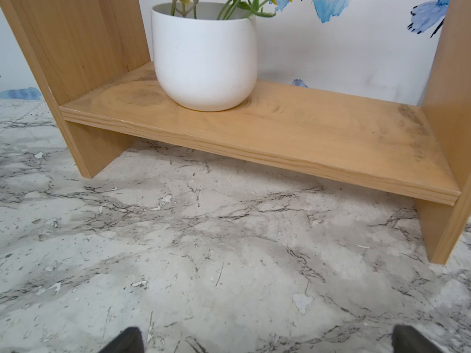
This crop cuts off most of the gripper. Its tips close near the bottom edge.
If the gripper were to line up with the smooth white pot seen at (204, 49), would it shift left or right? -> left
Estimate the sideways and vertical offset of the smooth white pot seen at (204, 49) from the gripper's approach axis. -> left 4.9 centimetres; up 9.3 centimetres
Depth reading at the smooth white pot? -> 21.1 centimetres
